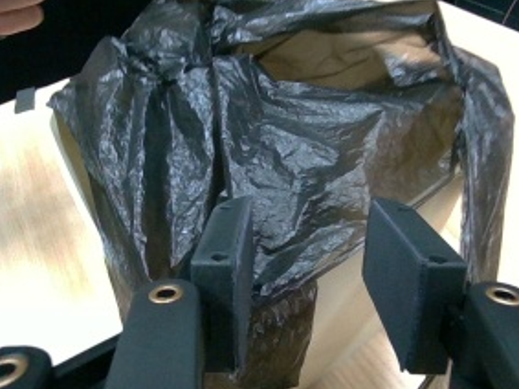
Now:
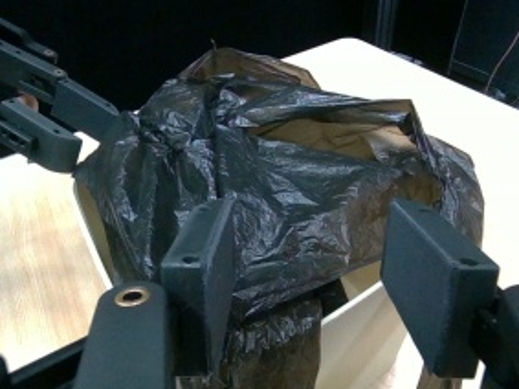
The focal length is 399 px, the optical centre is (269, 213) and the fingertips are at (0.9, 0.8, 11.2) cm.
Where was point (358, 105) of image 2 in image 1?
[375, 8]
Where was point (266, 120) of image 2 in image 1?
[270, 32]
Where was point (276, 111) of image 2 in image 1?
[281, 20]
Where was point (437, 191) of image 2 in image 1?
[462, 112]
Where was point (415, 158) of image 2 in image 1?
[436, 73]
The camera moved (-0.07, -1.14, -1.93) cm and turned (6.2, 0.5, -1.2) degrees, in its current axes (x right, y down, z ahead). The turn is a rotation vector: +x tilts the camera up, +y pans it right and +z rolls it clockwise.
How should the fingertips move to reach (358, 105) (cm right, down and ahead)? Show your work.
In image 1: (375, 8)
Lens distortion: small
With the camera's turn undone = (375, 8) rotated by (-6.2, -0.5, 1.2) degrees = (370, 62)
Disparity in y = 62 - 105 = -43 px
Pixels from centre = 62 - 213 = -151 px
Depth = (focal length · move down - pixels from centre · move ahead) / disparity = (399 · (-1.14) - (-151) · (-1.93)) / (-43) = (-454.86 - 291.43) / (-43) = -746.29 / (-43) = 17.4 cm
Right of the camera = (x - centre x) · depth / focal length = (358 - 269) · 17.4 / 399 = 3.9 cm
Down from the camera = (y - centre y) · depth / focal length = (105 - 213) · 17.4 / 399 = -4.7 cm
From the fingertips = (right, down, depth) - fingertips = (3.9, -4.7, 17.4) - (0.9, 0.8, 11.2) = (3.0, -5.5, 6.2) cm
Between the fingers? no
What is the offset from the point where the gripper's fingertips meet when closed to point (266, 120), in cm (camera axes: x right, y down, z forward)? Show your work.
In image 1: (270, 32)
Lens distortion: small
With the camera's turn undone = (270, 32) rotated by (-6.2, -0.5, 1.2) degrees = (270, 82)
Disparity in y = 82 - 120 = -38 px
Pixels from centre = 82 - 213 = -131 px
Depth = (focal length · move down - pixels from centre · move ahead) / disparity = (399 · (-1.14) - (-131) · (-1.93)) / (-38) = (-454.86 - 252.83) / (-38) = -707.69 / (-38) = 18.6 cm
Right of the camera = (x - centre x) · depth / focal length = (266 - 269) · 18.6 / 399 = -0.1 cm
Down from the camera = (y - centre y) · depth / focal length = (120 - 213) · 18.6 / 399 = -4.3 cm
From the fingertips = (right, down, depth) - fingertips = (-0.1, -4.3, 18.6) - (0.9, 0.8, 11.2) = (-1.0, -5.1, 7.4) cm
Between the fingers? no
